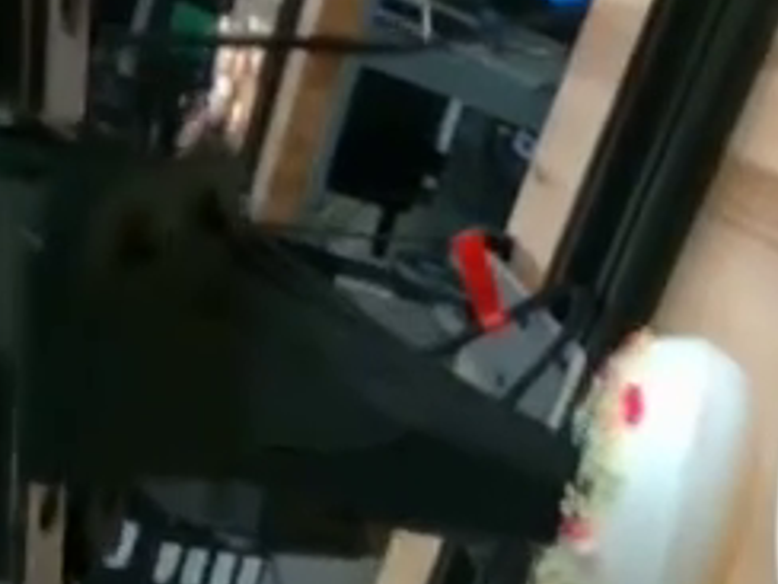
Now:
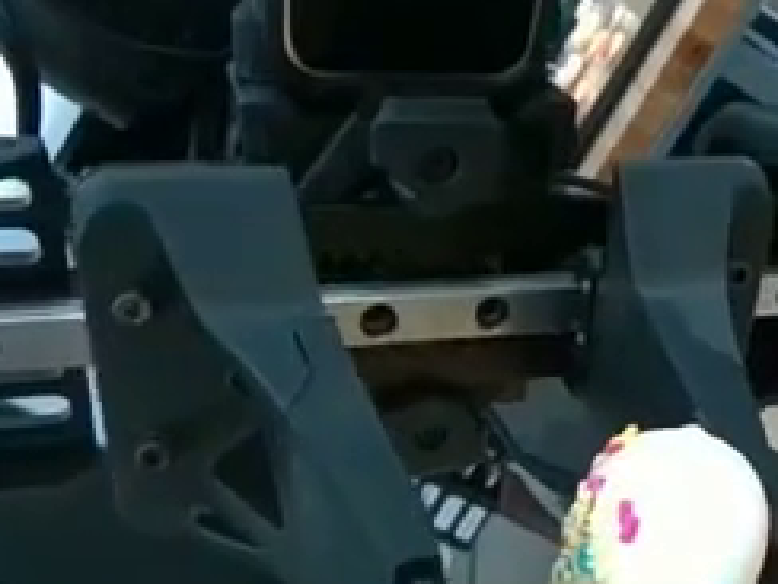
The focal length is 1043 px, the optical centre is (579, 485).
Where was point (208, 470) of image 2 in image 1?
moved
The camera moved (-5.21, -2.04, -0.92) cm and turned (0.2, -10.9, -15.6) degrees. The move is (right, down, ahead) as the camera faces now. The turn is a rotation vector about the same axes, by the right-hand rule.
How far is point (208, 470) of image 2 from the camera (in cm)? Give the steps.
Same point in image 1: it moved, so can't triangulate
Estimated depth ≈ 16.3 cm
